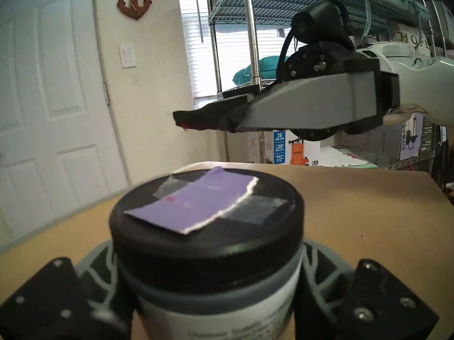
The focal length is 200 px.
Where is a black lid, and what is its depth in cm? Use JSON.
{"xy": [228, 254], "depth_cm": 4.9}
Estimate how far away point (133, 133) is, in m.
1.00
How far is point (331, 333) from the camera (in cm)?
4.9
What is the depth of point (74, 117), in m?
0.93
